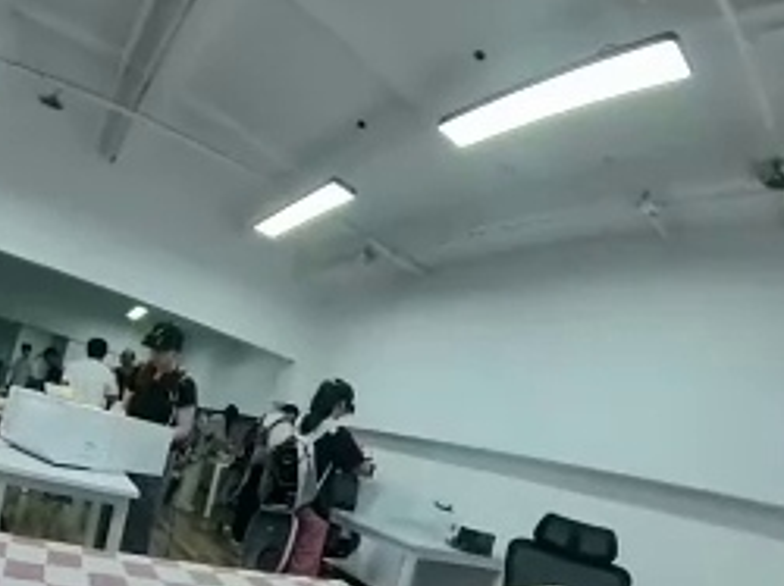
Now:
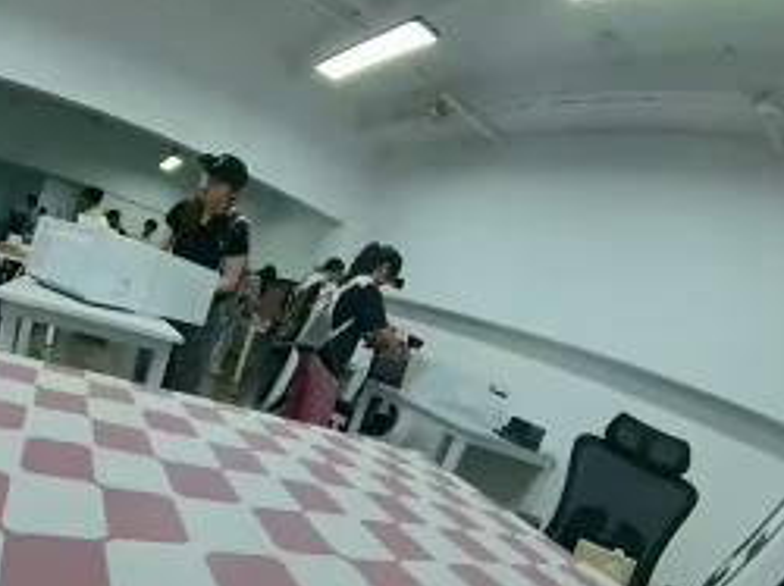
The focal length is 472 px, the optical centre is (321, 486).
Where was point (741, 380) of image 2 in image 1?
[666, 459]
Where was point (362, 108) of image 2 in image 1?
[299, 258]
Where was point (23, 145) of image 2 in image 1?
out of view
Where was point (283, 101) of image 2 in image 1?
[230, 256]
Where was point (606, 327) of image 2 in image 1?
[537, 431]
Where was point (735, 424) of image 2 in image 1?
[663, 499]
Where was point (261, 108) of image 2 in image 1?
[211, 263]
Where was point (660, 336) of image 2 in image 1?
[586, 432]
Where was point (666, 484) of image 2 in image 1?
[599, 572]
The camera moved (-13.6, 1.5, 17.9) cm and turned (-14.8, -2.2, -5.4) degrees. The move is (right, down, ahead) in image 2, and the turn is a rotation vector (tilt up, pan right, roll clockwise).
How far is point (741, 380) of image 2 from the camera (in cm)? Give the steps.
Match in image 1: (666, 459)
Lens distortion: too large to triangulate
Depth by eye ≈ 196.3 cm
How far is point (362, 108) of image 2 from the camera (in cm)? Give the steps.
Match in image 1: (299, 258)
Lens distortion: too large to triangulate
Depth by eye ≈ 403.3 cm
